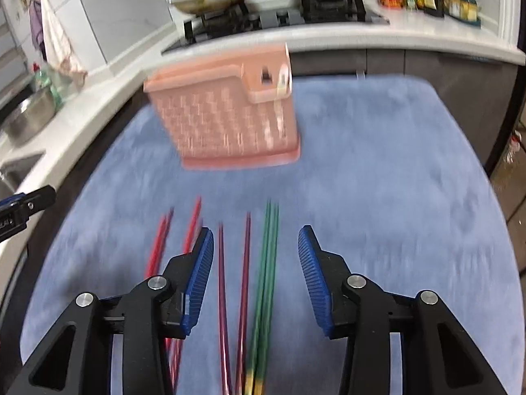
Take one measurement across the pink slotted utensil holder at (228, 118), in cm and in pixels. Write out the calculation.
Actual span ≈ 16.2 cm
Opposite edges: (214, 55), (229, 168)
Apparent span = √((229 − 214)² + (168 − 55)²) = 114 px
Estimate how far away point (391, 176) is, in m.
0.29
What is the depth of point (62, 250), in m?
0.32
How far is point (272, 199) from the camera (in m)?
0.31
